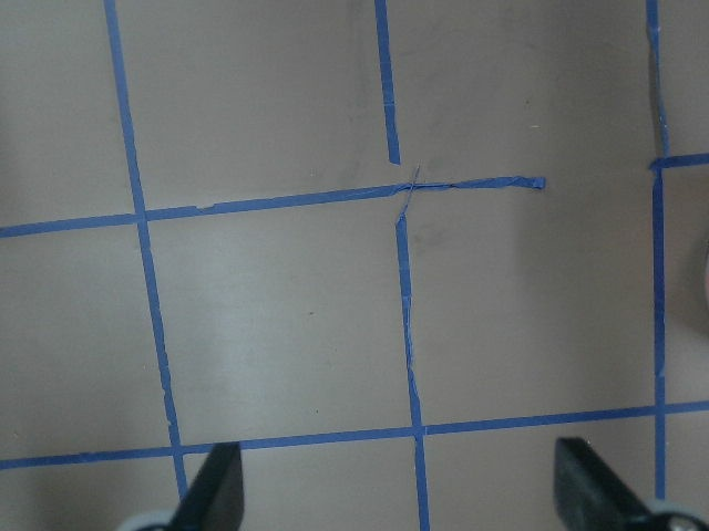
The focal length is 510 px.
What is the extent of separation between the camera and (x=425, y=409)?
19.87 inches

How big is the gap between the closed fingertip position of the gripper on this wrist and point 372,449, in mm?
373

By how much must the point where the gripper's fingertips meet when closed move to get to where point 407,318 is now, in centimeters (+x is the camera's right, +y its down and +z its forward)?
(3.6, -0.9, 33.1)

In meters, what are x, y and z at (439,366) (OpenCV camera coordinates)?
(0.080, 0.097, 0.498)

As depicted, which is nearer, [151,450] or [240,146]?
[240,146]

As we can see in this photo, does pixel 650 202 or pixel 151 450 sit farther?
pixel 151 450

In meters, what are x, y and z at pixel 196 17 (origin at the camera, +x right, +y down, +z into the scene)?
(-0.141, -0.222, 0.455)

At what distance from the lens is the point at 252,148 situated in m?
0.471

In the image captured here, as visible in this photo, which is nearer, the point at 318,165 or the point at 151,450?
the point at 318,165

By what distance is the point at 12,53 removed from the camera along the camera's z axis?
0.463 meters

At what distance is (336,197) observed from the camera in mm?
476

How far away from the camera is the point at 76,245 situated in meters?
0.488

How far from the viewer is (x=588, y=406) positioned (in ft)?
1.642

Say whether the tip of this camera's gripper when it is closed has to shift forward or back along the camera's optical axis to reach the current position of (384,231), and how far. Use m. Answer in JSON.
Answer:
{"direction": "forward", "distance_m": 0.319}

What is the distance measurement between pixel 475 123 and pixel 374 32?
12.0 cm

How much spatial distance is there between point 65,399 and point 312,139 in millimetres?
355

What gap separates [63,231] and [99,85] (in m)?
0.140

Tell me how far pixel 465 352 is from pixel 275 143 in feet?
0.874

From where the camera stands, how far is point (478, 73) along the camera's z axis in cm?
45.7

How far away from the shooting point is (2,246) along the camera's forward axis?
48.9 cm

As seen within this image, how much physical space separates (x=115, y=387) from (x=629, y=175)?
0.529 meters

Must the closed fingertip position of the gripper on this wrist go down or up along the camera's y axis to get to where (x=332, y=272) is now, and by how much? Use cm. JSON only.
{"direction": "up", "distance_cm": 5.2}

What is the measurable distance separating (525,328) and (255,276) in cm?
26.2

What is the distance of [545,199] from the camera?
472 mm

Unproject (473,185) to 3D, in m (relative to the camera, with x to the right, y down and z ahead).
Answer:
(0.108, -0.075, 0.472)
